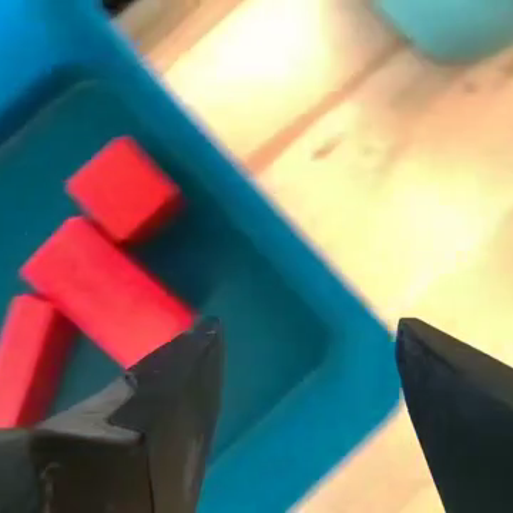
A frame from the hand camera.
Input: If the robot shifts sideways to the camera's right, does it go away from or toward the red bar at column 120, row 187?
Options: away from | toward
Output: away from
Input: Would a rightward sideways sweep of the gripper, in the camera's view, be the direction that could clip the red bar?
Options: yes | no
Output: no
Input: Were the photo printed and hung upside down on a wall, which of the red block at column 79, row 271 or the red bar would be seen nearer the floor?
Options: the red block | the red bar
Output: the red bar
